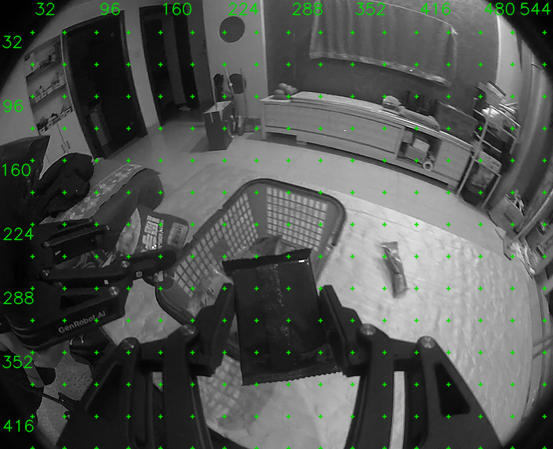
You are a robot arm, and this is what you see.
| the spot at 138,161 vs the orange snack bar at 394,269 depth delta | 139 centimeters |
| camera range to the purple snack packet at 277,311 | 10 centimeters |
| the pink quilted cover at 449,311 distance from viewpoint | 29 centimeters |
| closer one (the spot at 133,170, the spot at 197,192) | The spot at 197,192 |
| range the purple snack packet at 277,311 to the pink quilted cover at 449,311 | 40 centimeters |
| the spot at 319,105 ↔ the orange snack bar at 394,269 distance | 139 centimeters |
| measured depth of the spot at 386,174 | 134 centimeters |
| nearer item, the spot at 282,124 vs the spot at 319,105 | The spot at 319,105 |
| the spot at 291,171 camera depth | 137 centimeters |
